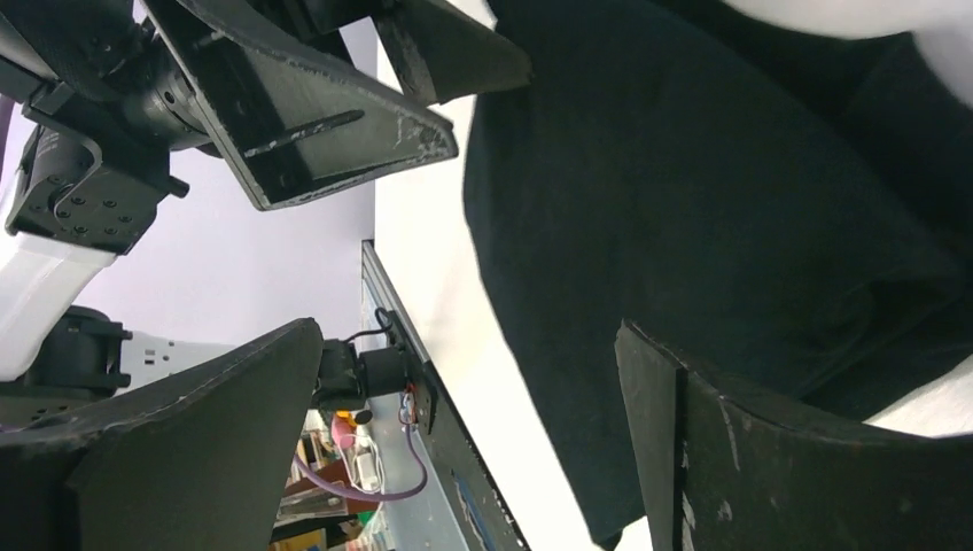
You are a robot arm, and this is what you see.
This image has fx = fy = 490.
How much left-right adjustment before the fingers are lined up with the folded black cloth @ (689, 195)?
A. 9.5 centimetres to the left B. 9.5 centimetres to the right
B
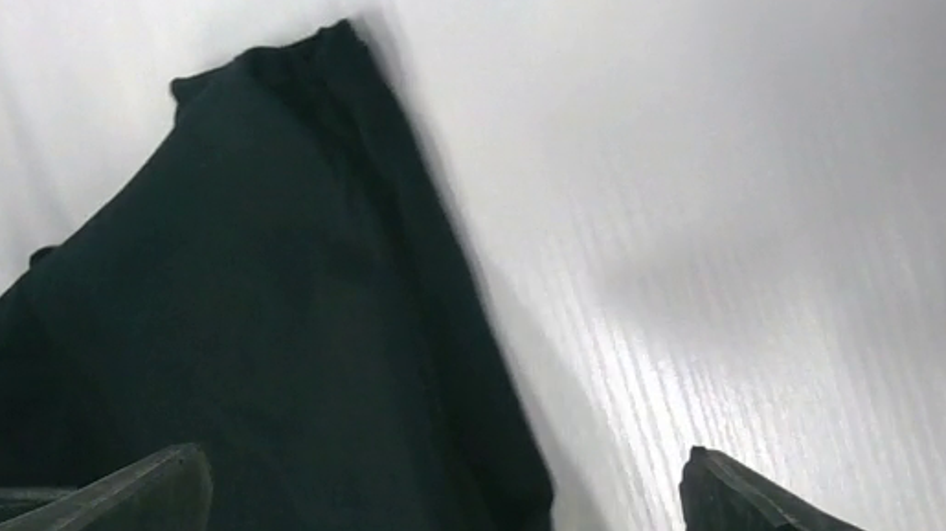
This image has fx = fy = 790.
How much left-right adjustment before the fingers are lined up with the black shirt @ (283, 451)?
A. 5.8 centimetres to the left B. 5.8 centimetres to the right
A
